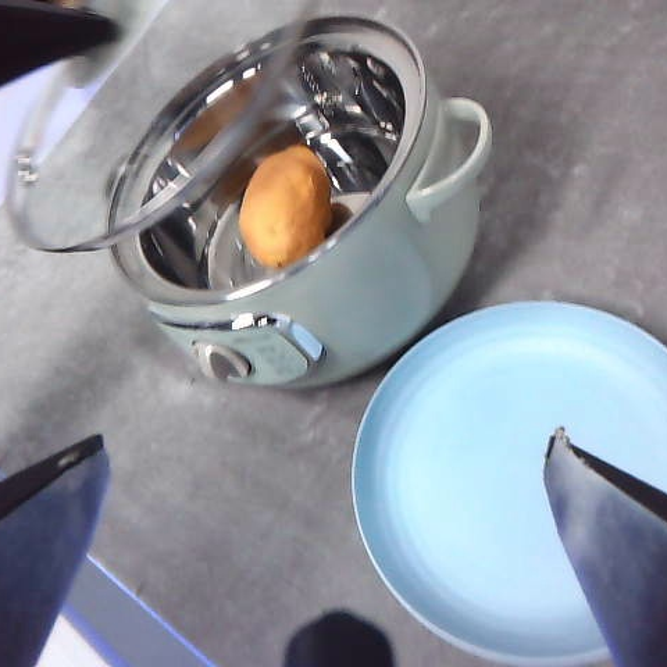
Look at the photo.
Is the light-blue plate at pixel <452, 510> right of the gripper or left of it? right
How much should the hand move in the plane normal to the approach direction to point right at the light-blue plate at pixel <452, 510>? right by 0.074m / down by 0.162m
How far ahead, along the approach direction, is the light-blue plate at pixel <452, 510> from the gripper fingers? 0.194m
